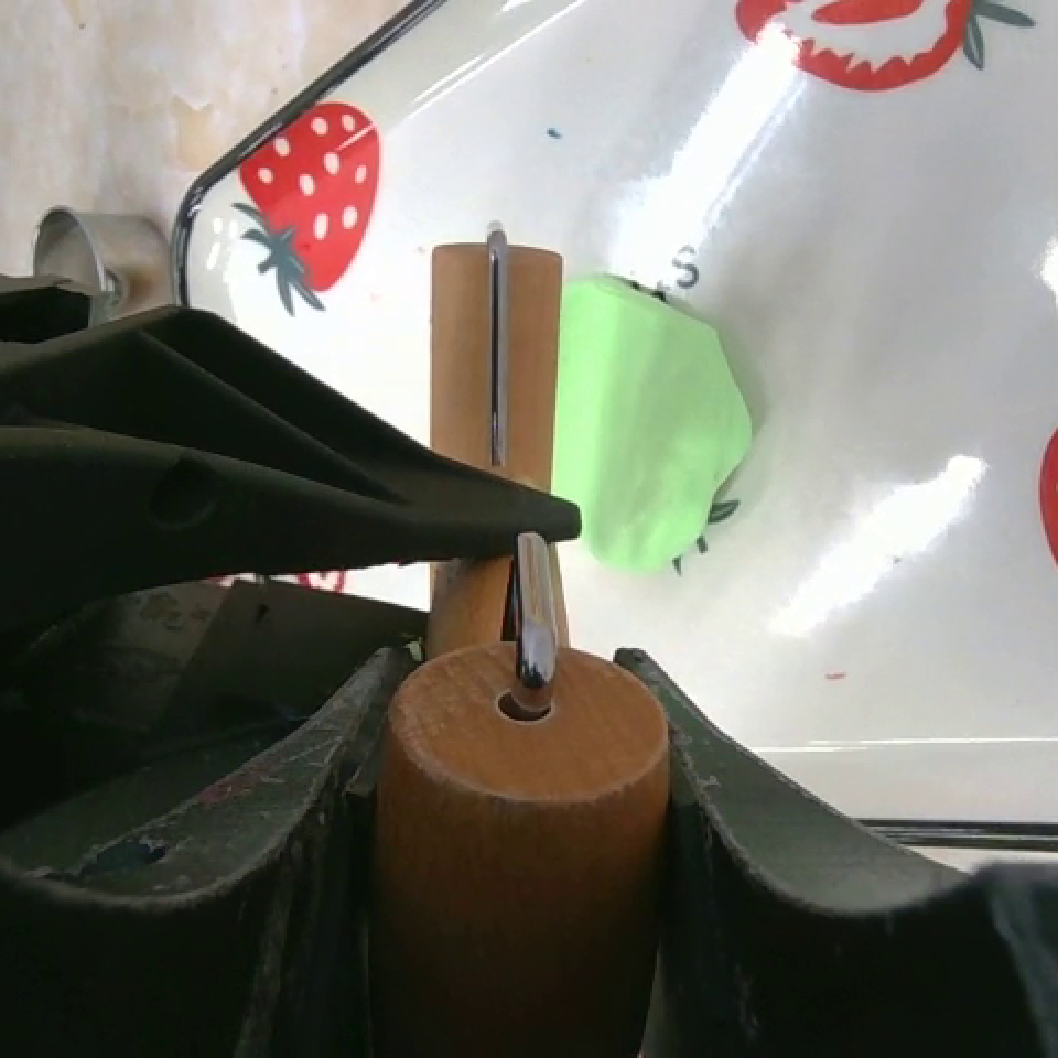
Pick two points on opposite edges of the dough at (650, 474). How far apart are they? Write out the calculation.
Actual span: about 8.2 cm
Edges: (644, 574), (661, 301)
Span in the image = sqrt((661 - 644)^2 + (574 - 301)^2) = 274 px
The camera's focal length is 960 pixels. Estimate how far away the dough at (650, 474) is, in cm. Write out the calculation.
Depth = focal length * actual span / span in the image = 960 * 8.2 / 274 = 28.7 cm
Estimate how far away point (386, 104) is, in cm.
32.4
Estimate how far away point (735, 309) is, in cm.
26.0
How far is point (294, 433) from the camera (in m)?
0.147
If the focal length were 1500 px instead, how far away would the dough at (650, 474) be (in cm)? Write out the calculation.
Depth = focal length * actual span / span in the image = 1500 * 8.2 / 274 = 44.9 cm
